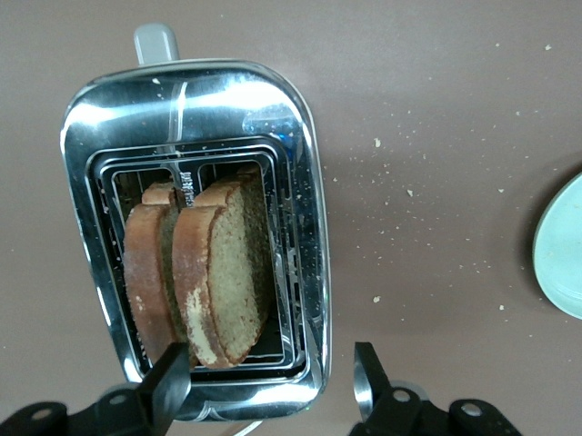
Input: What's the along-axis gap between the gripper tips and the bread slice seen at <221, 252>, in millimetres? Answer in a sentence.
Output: Along the tool axis, the bread slice seen at <221, 252> sits beyond the tool tip by 28 millimetres.
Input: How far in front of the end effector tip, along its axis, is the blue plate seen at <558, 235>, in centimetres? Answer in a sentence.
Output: The fingertips would draw even with the blue plate seen at <558, 235> after a forward move of 22.7 centimetres.
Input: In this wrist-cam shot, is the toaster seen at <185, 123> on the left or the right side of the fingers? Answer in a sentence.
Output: The toaster seen at <185, 123> lies to the gripper's left.
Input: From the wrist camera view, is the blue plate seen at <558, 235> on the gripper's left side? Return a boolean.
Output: false
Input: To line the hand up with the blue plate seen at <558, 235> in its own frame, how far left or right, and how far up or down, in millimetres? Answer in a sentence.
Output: To line the gripper up with the blue plate seen at <558, 235> in its own frame, it should move 304 millimetres right and 27 millimetres up.
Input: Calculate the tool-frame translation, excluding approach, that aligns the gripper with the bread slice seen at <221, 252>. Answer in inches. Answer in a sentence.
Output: The in-plane displacement from the gripper axis to the bread slice seen at <221, 252> amounts to 1.1 inches left and 1.7 inches up.
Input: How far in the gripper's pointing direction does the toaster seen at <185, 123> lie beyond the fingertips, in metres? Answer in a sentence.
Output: The fingertips would draw even with the toaster seen at <185, 123> after a forward move of 0.038 metres.
